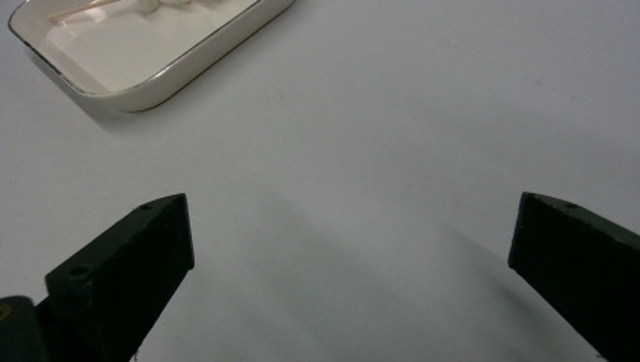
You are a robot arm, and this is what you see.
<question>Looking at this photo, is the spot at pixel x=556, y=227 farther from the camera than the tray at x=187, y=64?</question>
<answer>No.</answer>
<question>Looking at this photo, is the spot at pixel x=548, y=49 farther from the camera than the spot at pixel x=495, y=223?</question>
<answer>Yes.</answer>
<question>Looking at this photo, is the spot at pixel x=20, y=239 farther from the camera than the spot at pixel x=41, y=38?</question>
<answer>No.</answer>
